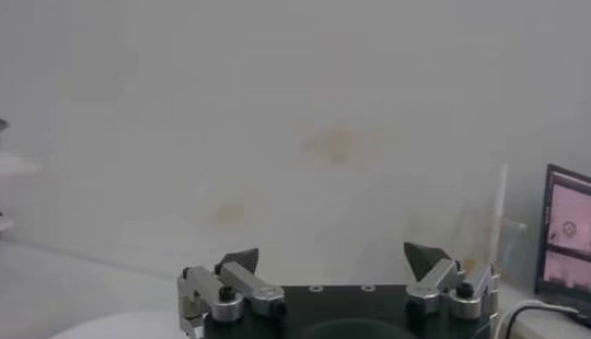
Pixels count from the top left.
- Let me know whether the point at column 576, row 170 is farther from the camera than 400 millimetres.
(A) Yes (B) No
- (A) Yes
- Let me know whether the point at column 303, row 221 is farther from the camera than 500 millimetres.
(A) No (B) Yes
- (B) Yes
- Let me know whether the point at column 138, row 96 is farther from the camera than 900 millimetres.
(A) No (B) Yes
- (A) No
- Let me know whether the point at column 286, row 257 is farther from the camera than 2000 millimetres.
(A) Yes (B) No
- (B) No
- Let me know whether the point at column 402, row 196 is farther from the camera than 400 millimetres.
(A) Yes (B) No
- (A) Yes
- Let me know whether the point at column 31, row 116 is farther from the camera than 500 millimetres.
(A) No (B) Yes
- (B) Yes
